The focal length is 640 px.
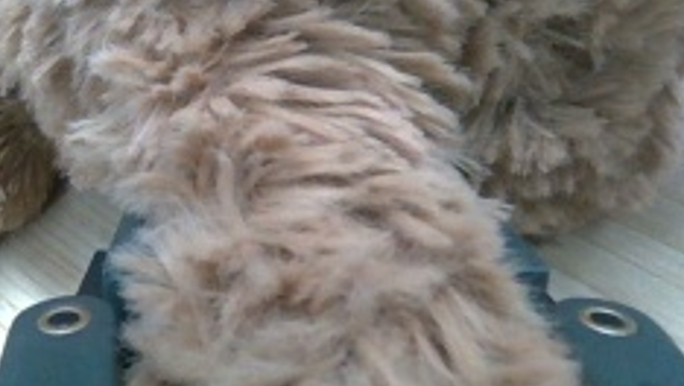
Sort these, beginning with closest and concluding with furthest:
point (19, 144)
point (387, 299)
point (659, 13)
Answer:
point (387, 299) < point (659, 13) < point (19, 144)

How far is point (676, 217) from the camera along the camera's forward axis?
0.138 metres

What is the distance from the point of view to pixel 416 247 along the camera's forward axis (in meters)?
0.069

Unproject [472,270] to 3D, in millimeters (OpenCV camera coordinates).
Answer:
(13, 8, 69)

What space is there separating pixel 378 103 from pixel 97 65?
3.5 centimetres

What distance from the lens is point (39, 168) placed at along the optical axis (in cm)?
13.9

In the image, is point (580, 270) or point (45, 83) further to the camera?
point (580, 270)

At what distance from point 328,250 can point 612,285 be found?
7.1cm

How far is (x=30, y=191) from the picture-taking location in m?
0.139

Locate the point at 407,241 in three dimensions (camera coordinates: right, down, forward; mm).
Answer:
(7, 5, 69)

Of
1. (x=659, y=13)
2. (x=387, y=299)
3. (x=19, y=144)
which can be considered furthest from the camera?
(x=19, y=144)

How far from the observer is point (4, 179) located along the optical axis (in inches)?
5.02

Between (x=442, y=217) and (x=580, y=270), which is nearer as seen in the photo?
(x=442, y=217)

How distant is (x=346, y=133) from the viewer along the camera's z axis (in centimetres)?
7.4

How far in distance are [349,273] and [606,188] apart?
6.0cm

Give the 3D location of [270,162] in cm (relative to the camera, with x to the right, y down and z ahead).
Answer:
(-0.8, -0.4, 7.2)

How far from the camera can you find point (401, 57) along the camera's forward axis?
0.081m

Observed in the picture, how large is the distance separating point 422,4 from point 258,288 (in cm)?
4.1

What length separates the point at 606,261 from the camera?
0.398 ft

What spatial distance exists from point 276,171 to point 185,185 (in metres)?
0.011

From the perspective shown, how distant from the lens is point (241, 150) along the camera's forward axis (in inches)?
2.84

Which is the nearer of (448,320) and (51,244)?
(448,320)
